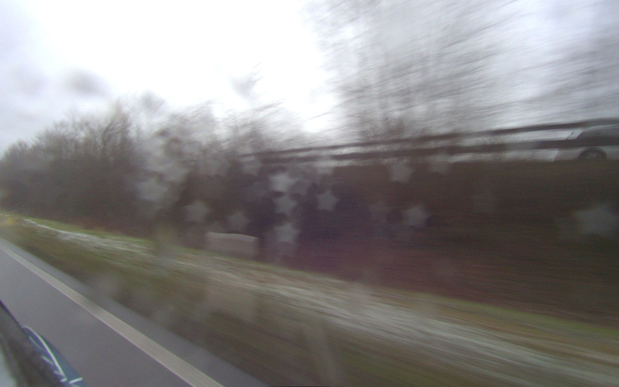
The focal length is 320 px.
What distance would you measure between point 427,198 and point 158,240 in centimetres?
1026

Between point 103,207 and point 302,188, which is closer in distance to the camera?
point 302,188

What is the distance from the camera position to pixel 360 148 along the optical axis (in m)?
11.3

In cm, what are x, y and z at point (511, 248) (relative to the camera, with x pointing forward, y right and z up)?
(699, 449, -118)

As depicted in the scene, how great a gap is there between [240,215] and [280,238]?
177 cm

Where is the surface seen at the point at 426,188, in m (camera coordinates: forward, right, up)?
(8.38, 3.16, 0.10)

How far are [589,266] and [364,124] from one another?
18.8 ft

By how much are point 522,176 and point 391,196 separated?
9.59 feet

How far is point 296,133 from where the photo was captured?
1203 cm

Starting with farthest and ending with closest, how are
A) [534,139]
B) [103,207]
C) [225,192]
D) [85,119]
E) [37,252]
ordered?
[85,119] → [103,207] → [225,192] → [37,252] → [534,139]

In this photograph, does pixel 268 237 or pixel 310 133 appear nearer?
pixel 310 133

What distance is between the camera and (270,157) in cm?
1205

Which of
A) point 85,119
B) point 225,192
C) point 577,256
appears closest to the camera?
point 577,256

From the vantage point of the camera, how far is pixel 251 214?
38.9 ft

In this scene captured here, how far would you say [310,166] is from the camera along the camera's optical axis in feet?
35.6

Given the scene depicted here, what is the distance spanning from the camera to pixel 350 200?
1146 cm

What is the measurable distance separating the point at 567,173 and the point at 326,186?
270 inches

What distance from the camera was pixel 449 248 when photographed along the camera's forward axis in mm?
7707

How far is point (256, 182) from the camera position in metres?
11.9

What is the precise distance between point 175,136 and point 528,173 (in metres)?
15.1

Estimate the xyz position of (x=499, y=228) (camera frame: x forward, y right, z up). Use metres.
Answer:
(7.66, 4.64, -0.84)

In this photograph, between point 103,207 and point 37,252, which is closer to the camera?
point 37,252

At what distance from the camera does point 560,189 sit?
23.0ft
